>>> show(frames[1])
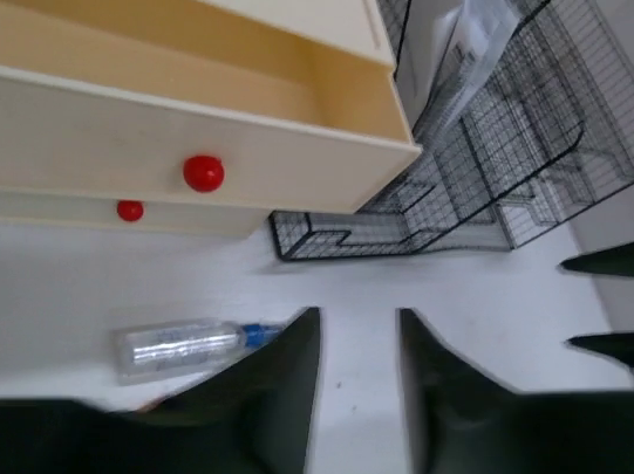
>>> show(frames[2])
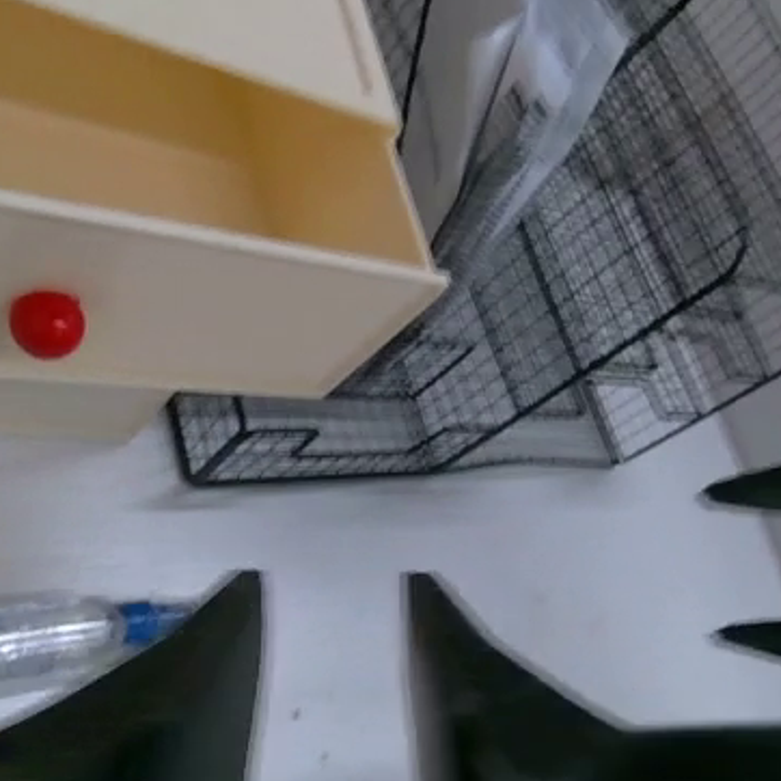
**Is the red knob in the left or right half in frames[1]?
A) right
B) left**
B

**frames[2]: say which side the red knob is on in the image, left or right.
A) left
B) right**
A

